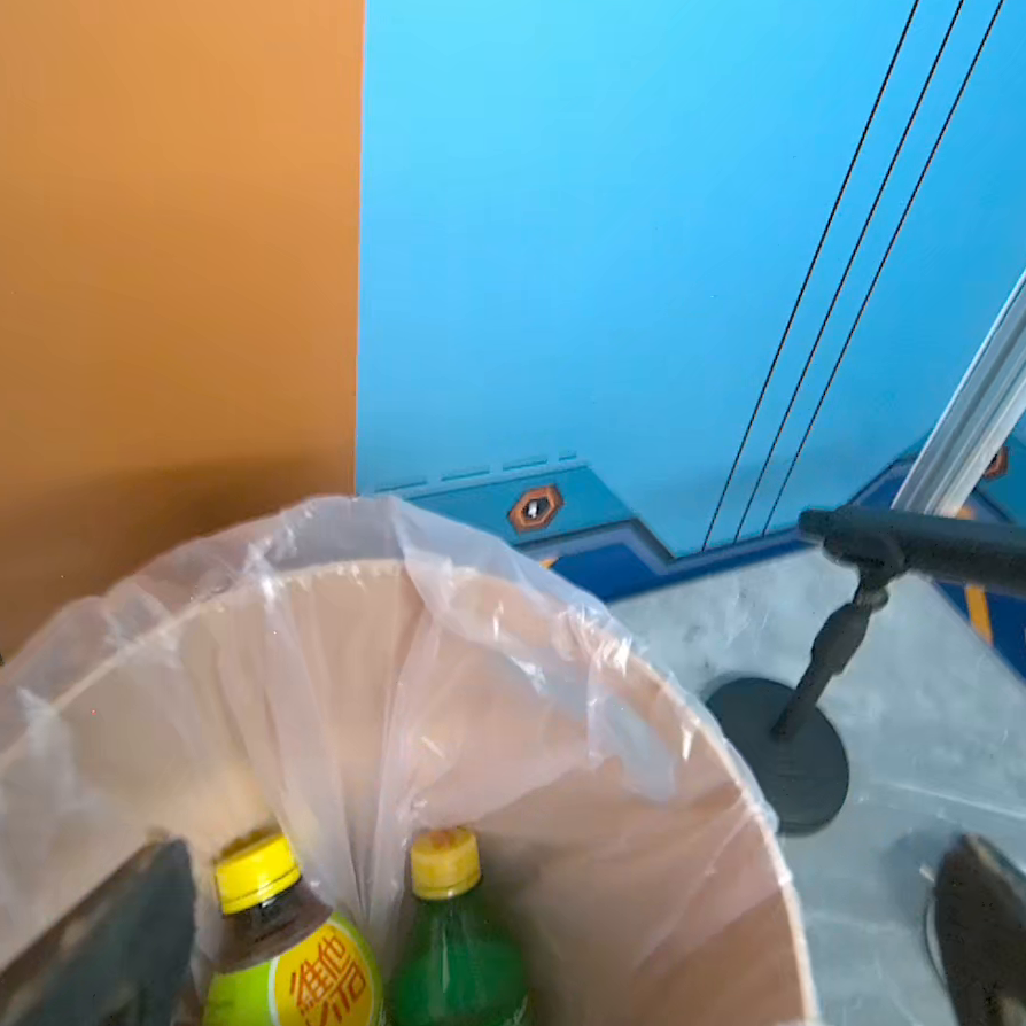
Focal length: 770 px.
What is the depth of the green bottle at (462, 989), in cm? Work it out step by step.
Actual size ~ 5.7 cm
Opposite edges: (393, 997), (529, 983)
Size in the image = sqrt((529 - 393)**2 + (997 - 983)**2) = 137 px
Distance from the camera = focal length * actual size / size in the image = 770 * 5.7 / 137 = 32.0 cm
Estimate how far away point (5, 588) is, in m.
0.419
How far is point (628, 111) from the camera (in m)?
0.412
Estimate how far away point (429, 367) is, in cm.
45.6
